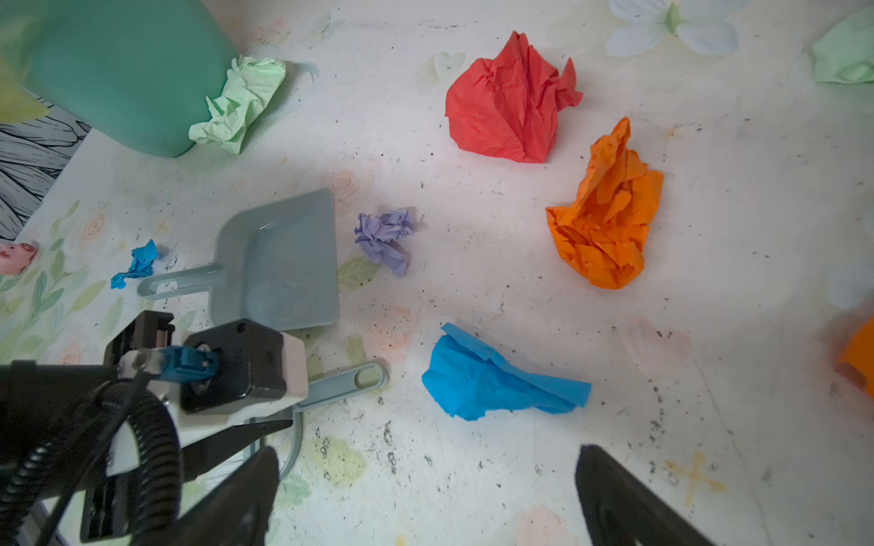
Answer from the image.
If the arm jogs its gripper a bit to the right in the camera image, does that move it toward or away from the dustpan? Answer: Away from
If the camera image were mistakenly flipped horizontally, would the dustpan appear to the left or right of the gripper? Answer: Right
